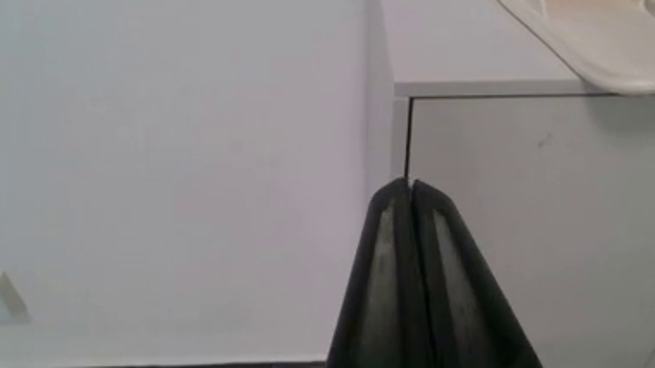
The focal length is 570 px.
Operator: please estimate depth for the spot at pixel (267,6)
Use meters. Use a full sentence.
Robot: From where the picture was taken, the spot at pixel (267,6) is about 0.547 m away.
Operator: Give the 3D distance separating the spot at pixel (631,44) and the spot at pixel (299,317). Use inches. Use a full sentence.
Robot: In the real scene, the spot at pixel (631,44) and the spot at pixel (299,317) are separated by 23.6 in, point to point.
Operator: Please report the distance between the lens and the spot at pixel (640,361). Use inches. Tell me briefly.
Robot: The spot at pixel (640,361) sits 18.6 in from the camera.
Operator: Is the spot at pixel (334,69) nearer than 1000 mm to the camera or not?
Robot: yep
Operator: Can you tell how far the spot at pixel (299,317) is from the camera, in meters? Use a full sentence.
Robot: The estimated depth of the spot at pixel (299,317) from the camera is 0.796 m.
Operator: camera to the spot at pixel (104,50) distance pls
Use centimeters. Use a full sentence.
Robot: The distance between the lens and the spot at pixel (104,50) is 56.9 cm.
